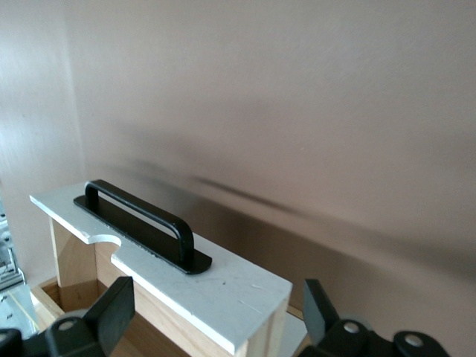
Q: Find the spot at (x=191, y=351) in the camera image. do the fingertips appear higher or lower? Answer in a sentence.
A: In the camera image, the fingertips appear higher than the spot at (x=191, y=351).
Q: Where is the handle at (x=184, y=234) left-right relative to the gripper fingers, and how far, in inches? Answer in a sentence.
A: Laterally, the handle at (x=184, y=234) lies away from the gripper tips by 1.4 in to the left.
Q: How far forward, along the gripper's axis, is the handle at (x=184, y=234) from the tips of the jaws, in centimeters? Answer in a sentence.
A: Along where the gripper points, the separation between its tips and the handle at (x=184, y=234) is 8.2 cm.
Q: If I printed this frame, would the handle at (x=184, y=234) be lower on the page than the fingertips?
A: No.
